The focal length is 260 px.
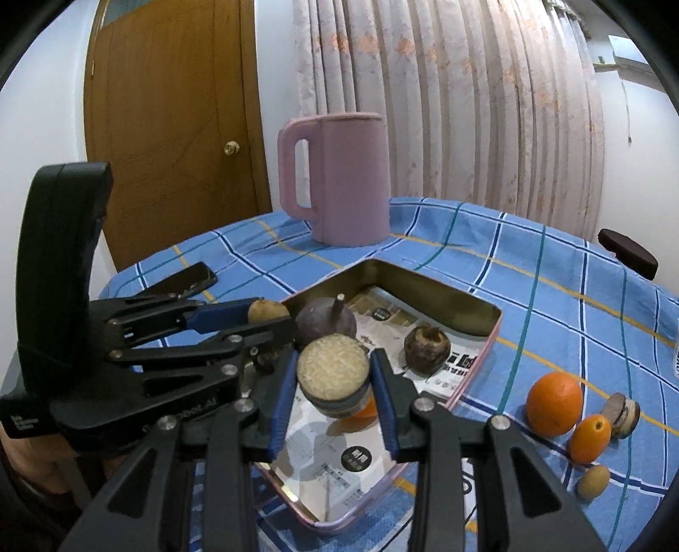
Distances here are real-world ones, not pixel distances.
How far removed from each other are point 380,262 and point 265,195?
91.0cm

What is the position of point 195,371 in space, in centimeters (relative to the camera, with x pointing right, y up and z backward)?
(-5.7, -3.4, -9.4)

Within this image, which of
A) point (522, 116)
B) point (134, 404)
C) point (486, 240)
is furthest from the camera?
point (522, 116)

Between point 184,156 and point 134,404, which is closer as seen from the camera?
point 134,404

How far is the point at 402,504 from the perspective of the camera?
0.105 metres

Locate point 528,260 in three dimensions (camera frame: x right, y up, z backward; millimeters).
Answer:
(285, 43, -295)

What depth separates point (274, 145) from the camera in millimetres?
909

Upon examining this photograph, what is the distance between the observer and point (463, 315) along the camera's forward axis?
0.209 metres

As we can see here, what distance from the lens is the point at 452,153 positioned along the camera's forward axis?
3.334 ft

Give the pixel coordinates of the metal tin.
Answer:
[475,361]

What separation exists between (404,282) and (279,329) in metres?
0.147

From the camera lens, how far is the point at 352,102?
2.613 ft

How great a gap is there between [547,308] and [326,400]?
0.956 ft

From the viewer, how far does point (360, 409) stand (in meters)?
0.116

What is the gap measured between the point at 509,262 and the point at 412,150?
2.689 ft

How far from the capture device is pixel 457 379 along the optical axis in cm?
17.2

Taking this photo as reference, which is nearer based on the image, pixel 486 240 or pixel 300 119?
pixel 300 119

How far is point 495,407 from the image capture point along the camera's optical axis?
0.489 ft
